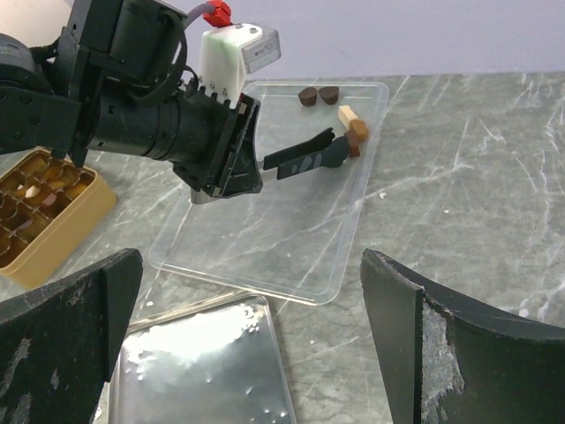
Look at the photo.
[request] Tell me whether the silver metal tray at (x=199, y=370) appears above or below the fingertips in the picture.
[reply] Below.
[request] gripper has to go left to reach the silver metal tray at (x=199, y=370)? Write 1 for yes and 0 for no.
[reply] 1
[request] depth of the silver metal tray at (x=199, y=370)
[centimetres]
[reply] 39.8 cm.
